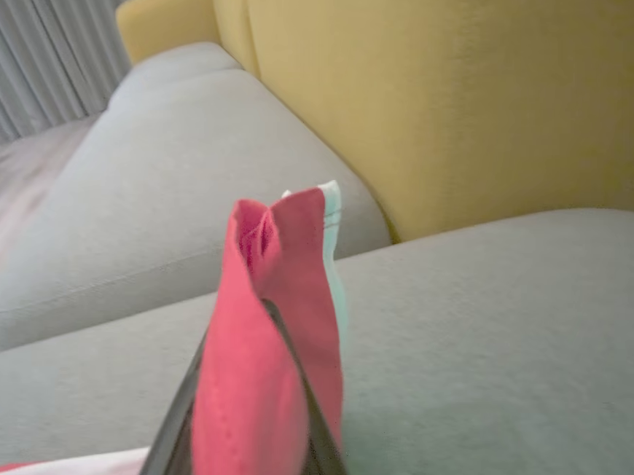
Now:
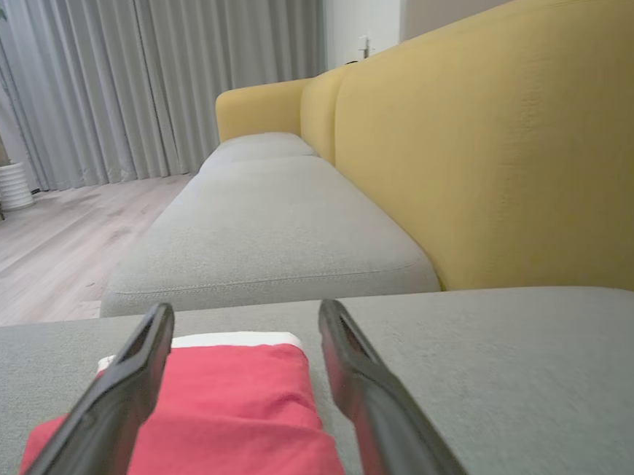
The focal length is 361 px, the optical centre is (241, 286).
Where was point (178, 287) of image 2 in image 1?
[68, 291]
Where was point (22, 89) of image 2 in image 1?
out of view
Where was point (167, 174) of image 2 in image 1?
[84, 114]
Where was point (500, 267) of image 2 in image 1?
[455, 196]
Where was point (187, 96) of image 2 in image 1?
[84, 15]
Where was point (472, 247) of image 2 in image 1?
[420, 175]
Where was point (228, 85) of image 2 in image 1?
out of view
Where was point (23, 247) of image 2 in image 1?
out of view
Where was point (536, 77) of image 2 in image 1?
out of view
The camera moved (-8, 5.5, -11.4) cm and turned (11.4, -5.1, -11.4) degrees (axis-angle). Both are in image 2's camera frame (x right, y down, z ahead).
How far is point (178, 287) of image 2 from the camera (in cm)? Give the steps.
In image 1: (68, 291)
Lens distortion: small
Without the rotation = (68, 291) rotated by (-11.4, 5.1, 11.4) degrees = (99, 331)
Shift in x = 99 - 178 = -79 px
Pixels from centre = 99 - 241 = -142 px
Depth = (focal length × move right - pixels from centre × move ahead) / shift = (361 × (-8) - (-142) × (-11.4)) / (-79) = (-2888 - 1618.8) / (-79) = -4506.8 / (-79) = 57.0 cm
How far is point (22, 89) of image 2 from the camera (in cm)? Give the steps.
In image 1: out of view, so can't triangulate
Depth by eye ≈ 330.0 cm
